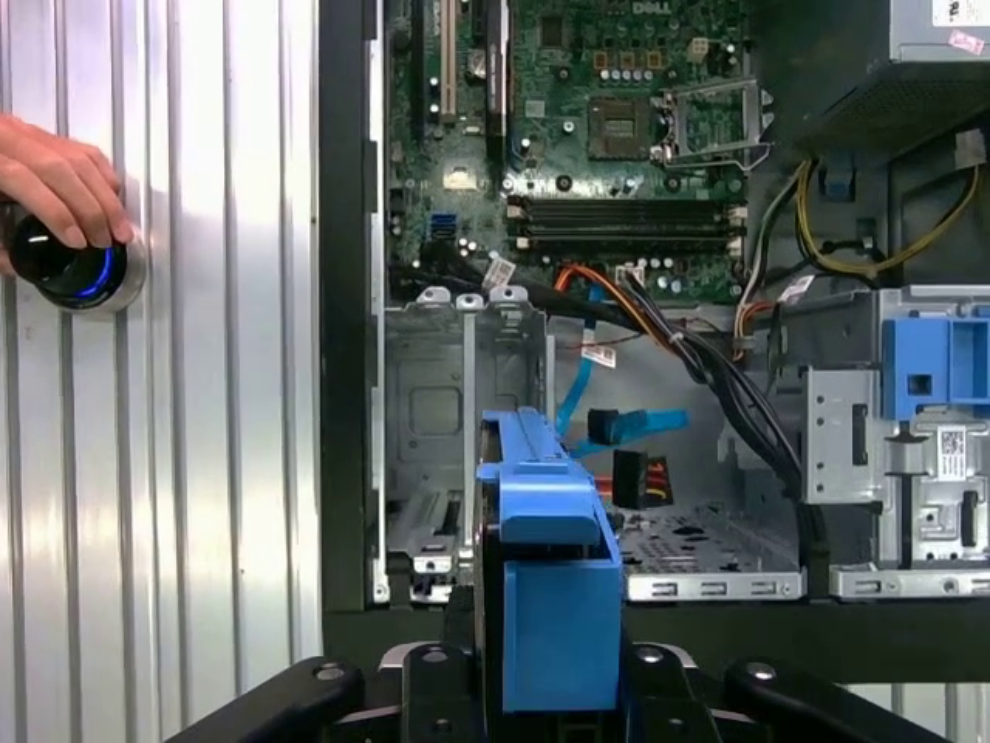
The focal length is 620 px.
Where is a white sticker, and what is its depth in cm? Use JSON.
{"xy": [950, 434], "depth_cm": 27.8}
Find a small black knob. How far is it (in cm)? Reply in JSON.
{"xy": [78, 279], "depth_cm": 39.7}
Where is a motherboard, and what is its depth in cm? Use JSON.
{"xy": [565, 132], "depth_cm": 41.7}
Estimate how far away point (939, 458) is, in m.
0.278
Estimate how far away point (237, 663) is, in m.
0.442
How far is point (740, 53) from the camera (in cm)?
41.8
